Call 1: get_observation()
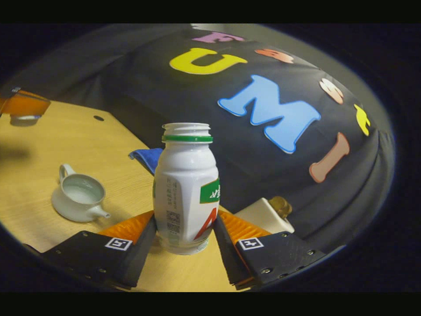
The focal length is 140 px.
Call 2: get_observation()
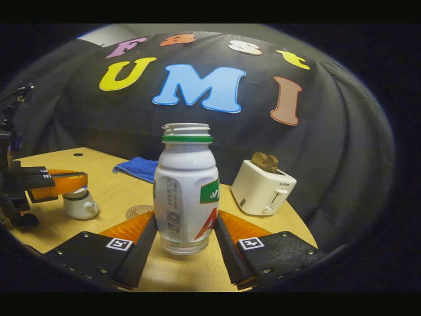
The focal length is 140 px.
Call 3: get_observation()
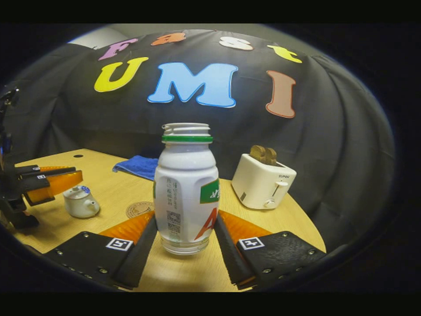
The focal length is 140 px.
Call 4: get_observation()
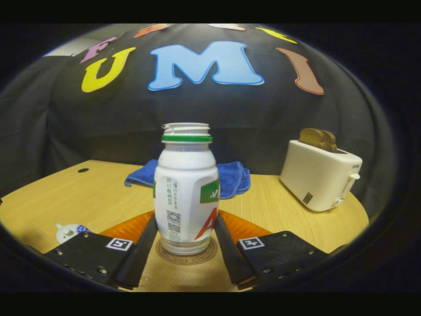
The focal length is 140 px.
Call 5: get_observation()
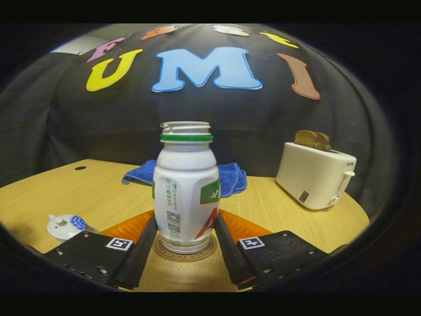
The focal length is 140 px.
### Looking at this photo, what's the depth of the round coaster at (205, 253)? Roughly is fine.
Estimated at 13cm.

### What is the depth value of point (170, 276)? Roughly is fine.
Around 10cm.

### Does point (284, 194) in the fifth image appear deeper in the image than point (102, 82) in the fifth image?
no

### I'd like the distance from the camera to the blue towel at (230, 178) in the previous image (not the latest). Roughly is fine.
Its depth is about 38cm.

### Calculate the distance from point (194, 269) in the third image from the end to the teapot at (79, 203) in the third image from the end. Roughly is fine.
Estimated: 23cm.

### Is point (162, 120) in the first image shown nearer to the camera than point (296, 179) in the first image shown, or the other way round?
Point (296, 179) in the first image shown is in front.

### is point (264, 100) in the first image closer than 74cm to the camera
yes

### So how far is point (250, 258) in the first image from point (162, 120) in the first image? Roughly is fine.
Close to 60cm.

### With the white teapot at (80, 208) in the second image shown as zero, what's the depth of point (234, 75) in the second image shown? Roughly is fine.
by 36cm

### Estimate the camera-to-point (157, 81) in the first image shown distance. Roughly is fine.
55cm, roughly.

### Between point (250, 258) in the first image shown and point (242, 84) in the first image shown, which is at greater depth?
I'd go with point (242, 84) in the first image shown.

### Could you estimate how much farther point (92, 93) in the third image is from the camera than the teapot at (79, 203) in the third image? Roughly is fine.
Close to 36cm.

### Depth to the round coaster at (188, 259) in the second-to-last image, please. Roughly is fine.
That's 12cm.

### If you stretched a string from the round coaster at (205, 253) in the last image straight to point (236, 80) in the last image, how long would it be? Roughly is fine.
My estimate is 50cm.

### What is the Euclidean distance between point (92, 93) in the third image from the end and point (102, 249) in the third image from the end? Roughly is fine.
Close to 88cm.

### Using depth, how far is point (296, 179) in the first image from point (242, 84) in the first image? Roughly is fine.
Approximately 46cm.

